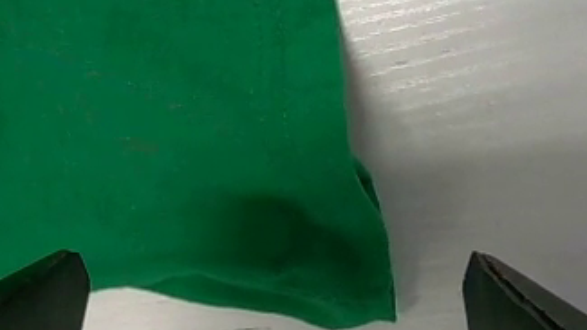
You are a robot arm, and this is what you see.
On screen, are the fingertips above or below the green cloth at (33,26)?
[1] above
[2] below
[2]
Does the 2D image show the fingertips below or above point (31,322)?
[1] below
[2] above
[2]
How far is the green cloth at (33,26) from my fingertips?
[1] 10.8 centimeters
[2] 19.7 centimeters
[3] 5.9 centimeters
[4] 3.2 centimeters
[1]
